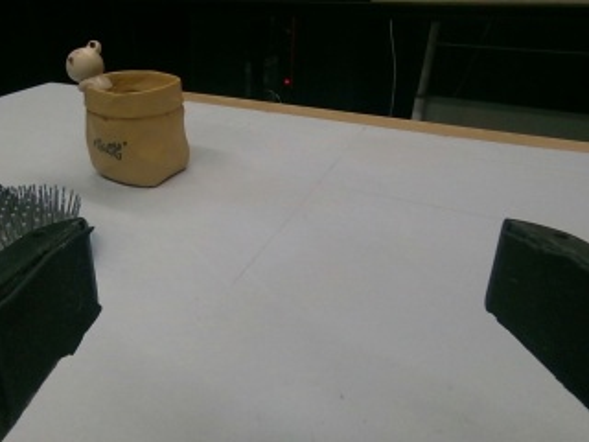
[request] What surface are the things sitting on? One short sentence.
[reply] They're on a flat white surface with a light wood-coloured edge at the back.
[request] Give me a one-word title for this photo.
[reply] Workspace
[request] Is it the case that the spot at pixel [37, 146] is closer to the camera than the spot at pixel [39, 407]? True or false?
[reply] False
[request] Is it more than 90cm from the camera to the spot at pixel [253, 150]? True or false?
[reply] False
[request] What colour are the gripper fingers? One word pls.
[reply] Black
